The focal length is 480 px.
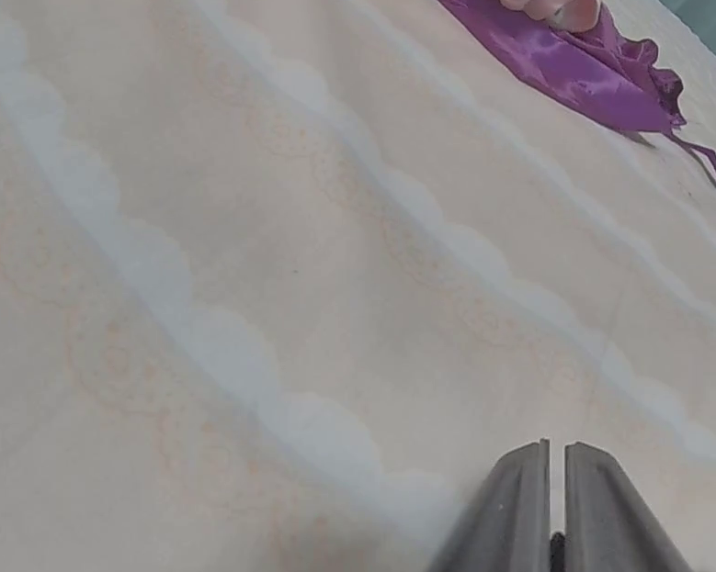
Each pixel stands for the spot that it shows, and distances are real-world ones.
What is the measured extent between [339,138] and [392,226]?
3.6cm

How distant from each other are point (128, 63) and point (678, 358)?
0.223 meters

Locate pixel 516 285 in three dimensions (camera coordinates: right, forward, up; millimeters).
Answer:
(51, 151, 0)

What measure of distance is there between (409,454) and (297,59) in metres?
0.138

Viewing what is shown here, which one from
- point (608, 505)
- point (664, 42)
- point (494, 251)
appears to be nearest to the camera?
point (608, 505)

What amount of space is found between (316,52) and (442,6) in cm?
11.9

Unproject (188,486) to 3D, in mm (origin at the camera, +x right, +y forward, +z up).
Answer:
(-34, 95, -38)

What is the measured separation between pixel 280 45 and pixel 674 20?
0.852 meters

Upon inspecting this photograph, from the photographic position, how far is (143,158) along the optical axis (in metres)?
0.128

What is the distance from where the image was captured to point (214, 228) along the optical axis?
125 mm

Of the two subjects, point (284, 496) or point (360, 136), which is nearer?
point (284, 496)

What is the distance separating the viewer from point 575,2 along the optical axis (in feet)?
0.799

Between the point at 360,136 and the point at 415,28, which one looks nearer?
the point at 360,136

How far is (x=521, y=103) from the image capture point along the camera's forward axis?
22.0cm

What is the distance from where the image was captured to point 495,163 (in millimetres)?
183

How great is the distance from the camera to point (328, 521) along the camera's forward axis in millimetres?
98

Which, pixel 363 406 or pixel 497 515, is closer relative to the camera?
pixel 497 515

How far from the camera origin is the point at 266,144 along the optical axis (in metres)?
0.145

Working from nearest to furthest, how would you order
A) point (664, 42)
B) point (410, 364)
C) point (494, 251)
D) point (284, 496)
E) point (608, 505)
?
point (608, 505) → point (284, 496) → point (410, 364) → point (494, 251) → point (664, 42)

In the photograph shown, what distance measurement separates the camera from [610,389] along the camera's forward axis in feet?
0.464

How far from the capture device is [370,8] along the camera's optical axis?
21.2 centimetres

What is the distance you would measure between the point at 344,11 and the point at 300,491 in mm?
191

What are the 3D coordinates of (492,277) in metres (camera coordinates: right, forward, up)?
(0.042, 0.149, 0.002)
